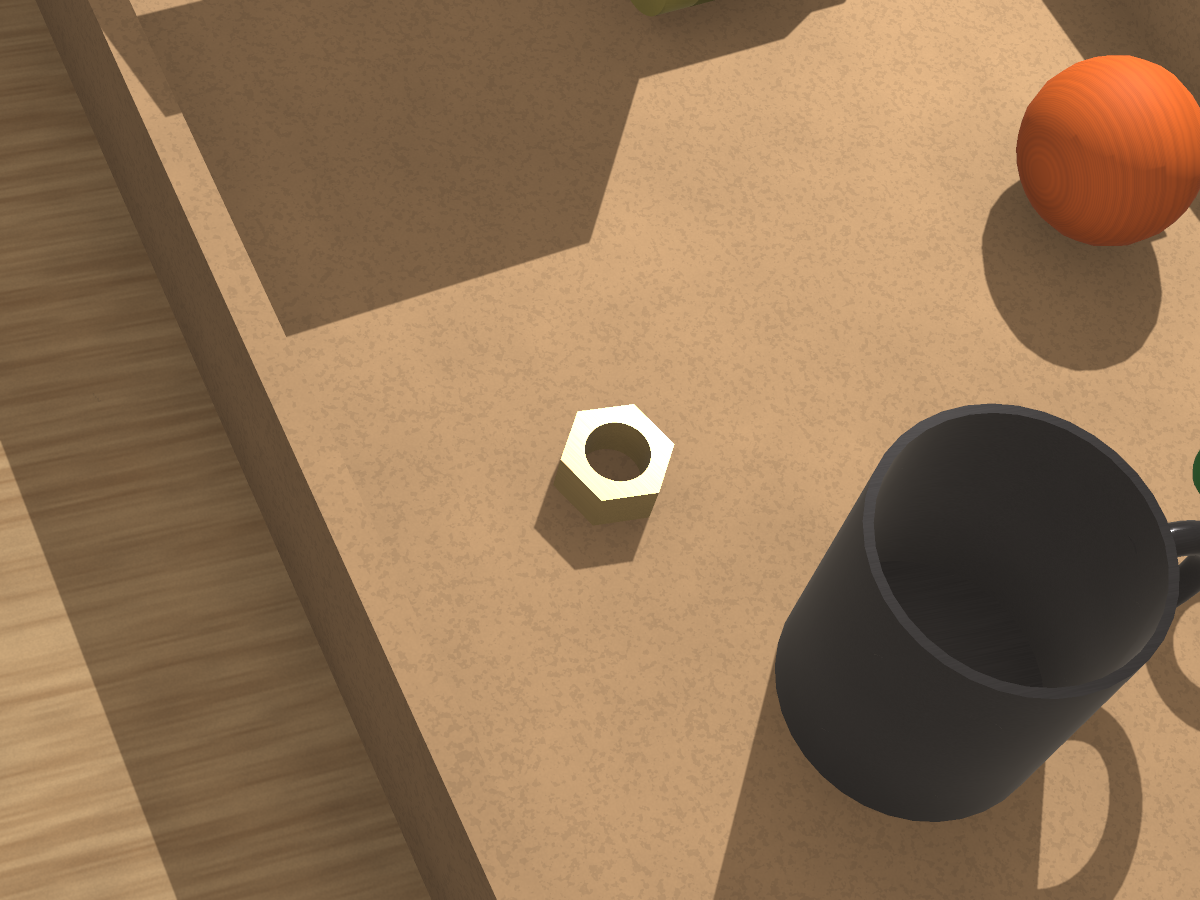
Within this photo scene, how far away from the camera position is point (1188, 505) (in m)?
0.65

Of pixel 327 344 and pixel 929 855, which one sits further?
pixel 327 344

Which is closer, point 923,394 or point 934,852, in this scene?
point 934,852

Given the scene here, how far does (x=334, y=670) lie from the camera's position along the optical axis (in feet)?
1.86

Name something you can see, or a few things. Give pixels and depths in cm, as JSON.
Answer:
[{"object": "mug", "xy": [996, 591], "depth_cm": 61.0}]

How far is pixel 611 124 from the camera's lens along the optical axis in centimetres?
68.8

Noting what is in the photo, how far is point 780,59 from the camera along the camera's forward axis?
71.6 cm

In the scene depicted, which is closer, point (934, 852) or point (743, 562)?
point (934, 852)

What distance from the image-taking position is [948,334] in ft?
2.19

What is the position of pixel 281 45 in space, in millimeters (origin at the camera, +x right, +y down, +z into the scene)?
(-112, -142, 682)

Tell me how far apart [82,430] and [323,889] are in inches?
6.44

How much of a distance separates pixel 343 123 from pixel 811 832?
0.29 m

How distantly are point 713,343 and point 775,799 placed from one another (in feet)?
0.52

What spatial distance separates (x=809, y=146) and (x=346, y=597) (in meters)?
0.27

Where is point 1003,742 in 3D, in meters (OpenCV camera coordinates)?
(0.108, 0.079, 0.521)

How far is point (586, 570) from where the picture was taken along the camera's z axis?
600mm

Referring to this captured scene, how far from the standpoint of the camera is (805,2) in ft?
2.40

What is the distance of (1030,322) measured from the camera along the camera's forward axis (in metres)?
0.68
